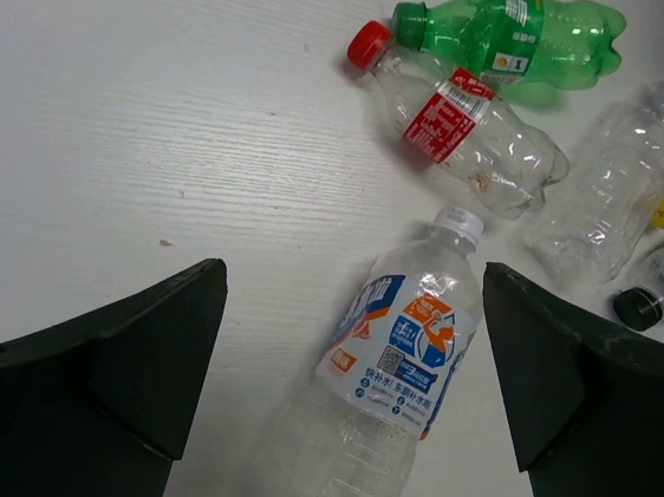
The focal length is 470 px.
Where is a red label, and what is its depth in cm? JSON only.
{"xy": [457, 106], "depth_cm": 27.1}
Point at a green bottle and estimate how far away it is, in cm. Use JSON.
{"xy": [510, 37], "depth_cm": 30.1}
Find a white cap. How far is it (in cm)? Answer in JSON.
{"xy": [457, 220], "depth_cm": 28.0}
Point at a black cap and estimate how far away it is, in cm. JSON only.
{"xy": [636, 307], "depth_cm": 35.3}
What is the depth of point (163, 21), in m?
0.275
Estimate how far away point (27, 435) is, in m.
0.066
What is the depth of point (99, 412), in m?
0.083
